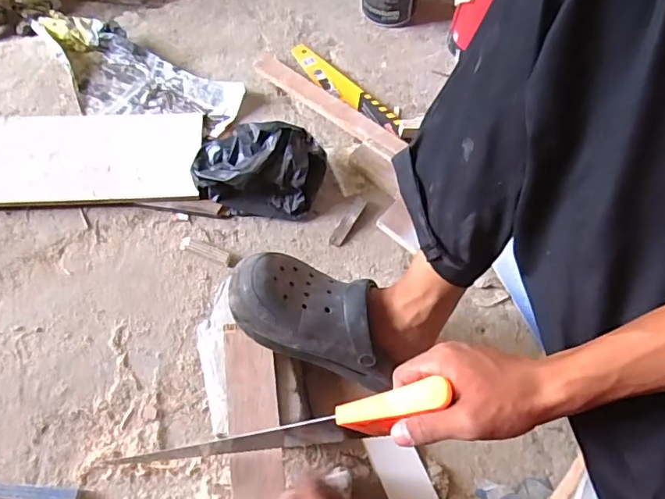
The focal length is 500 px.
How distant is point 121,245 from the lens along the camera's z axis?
74.4 cm

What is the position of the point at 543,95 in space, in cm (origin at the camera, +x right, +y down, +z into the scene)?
(15.8, -11.5, 38.9)

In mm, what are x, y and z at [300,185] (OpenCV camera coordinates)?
(-49, -94, 745)

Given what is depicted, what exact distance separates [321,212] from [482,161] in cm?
37.2

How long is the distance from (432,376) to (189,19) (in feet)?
2.833

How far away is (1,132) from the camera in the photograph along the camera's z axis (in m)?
0.796

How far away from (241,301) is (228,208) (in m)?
0.258

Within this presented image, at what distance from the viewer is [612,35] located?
1.192 feet

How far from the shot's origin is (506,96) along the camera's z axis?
408mm

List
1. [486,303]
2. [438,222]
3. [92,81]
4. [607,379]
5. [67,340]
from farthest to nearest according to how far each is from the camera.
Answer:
[92,81], [486,303], [67,340], [438,222], [607,379]

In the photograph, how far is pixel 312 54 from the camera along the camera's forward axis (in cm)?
93.5

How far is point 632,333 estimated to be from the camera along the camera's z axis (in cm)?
34.7

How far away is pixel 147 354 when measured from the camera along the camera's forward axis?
67.3 centimetres

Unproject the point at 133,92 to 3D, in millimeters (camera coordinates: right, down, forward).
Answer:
(-346, -273, 867)

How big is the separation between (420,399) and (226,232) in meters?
0.474

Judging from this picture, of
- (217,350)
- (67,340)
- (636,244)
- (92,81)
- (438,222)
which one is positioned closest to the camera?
(636,244)

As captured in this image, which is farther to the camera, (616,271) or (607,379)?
(616,271)

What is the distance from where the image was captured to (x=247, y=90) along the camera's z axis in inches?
34.87

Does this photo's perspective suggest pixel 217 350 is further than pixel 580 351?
Yes

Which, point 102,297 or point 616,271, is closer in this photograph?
point 616,271

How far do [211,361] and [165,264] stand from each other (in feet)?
0.633

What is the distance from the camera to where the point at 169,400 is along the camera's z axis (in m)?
0.649

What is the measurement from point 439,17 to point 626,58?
76.4 centimetres
